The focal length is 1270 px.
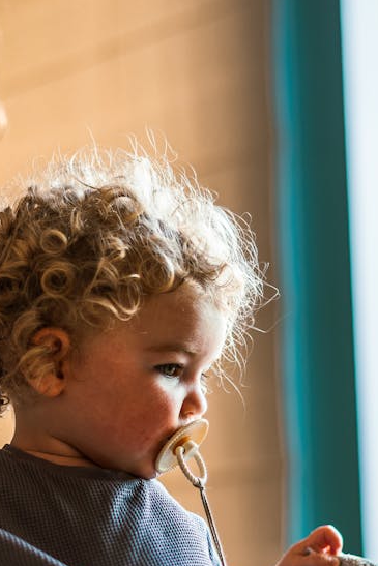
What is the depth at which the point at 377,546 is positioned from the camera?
259cm

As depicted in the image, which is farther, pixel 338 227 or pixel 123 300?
pixel 338 227

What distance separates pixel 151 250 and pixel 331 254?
69.7 inches

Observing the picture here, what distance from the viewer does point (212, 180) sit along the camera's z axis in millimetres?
2661

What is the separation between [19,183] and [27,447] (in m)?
0.28

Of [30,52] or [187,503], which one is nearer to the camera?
[187,503]

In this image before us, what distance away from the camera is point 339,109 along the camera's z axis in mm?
2770

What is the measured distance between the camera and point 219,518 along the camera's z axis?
2562 millimetres

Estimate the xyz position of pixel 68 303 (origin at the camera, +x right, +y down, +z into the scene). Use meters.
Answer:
(-0.09, 0.02, 0.99)

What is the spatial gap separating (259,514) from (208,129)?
0.81 meters

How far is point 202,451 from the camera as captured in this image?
102 inches

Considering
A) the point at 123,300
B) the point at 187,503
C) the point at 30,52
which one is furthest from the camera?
the point at 30,52

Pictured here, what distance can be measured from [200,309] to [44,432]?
0.16m

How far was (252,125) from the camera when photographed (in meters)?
2.66

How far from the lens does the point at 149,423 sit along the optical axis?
98 cm

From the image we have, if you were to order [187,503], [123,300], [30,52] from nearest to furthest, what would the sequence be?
[123,300]
[187,503]
[30,52]

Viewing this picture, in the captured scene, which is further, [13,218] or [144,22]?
[144,22]

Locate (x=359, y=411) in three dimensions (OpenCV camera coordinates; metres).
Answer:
(0.36, 0.27, 2.65)

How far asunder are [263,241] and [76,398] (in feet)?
5.49

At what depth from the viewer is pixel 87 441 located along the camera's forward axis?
0.99 metres

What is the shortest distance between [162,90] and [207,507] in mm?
1804

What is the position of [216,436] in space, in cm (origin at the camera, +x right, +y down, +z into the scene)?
(6, 31, 258)

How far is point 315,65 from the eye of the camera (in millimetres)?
2822
